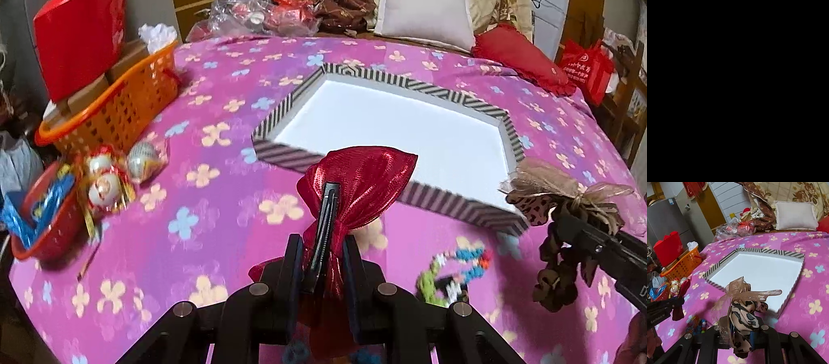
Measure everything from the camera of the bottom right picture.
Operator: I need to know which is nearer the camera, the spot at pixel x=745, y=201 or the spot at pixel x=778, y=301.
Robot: spot at pixel x=778, y=301
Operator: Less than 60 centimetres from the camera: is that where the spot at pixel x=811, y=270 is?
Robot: Yes.
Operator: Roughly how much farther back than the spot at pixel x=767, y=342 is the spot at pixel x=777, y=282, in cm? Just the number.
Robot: 20.0
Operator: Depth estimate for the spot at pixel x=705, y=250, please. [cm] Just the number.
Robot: 77.8
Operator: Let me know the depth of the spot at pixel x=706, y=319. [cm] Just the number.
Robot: 24.6
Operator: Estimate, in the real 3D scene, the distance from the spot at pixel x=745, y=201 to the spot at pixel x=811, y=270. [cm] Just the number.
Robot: 111.3
